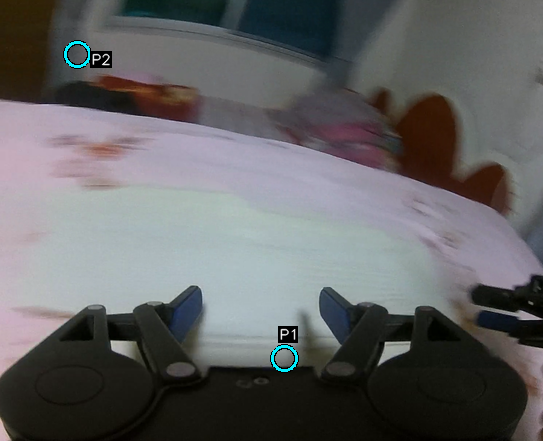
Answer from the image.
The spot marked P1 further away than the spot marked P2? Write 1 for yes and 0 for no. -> 0
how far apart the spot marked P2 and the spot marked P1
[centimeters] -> 206
